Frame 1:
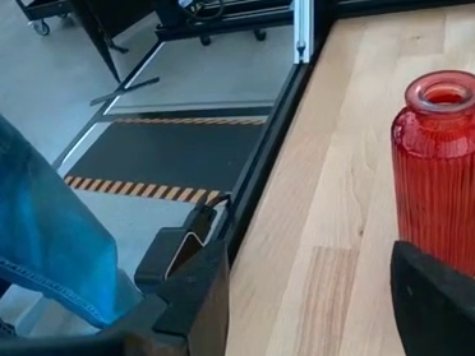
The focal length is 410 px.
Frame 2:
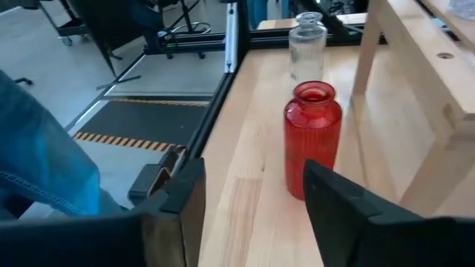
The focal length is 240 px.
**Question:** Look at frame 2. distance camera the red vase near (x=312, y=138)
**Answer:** 210 millimeters

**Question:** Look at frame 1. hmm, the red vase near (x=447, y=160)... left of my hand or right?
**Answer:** right

